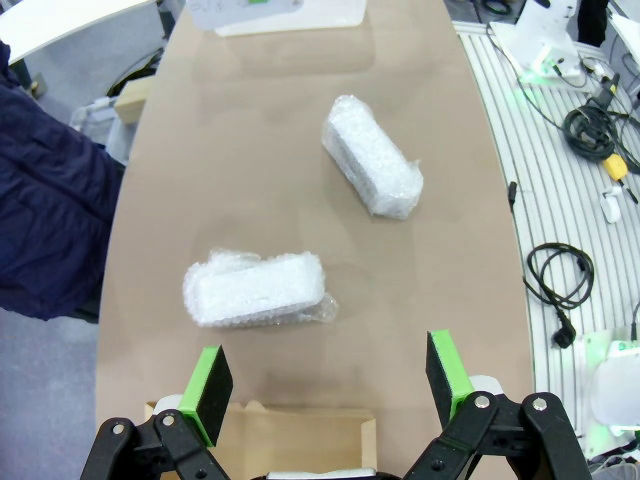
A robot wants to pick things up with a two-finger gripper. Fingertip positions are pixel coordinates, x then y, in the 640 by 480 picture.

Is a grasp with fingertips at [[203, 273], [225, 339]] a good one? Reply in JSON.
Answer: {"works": false, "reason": "finger_hits_object"}

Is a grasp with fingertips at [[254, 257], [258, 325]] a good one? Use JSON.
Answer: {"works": true}

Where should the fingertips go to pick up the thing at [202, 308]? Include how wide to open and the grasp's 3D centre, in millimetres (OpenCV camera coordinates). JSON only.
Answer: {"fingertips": [[254, 254], [259, 328]], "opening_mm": 86, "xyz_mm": [-75, 51, 406]}

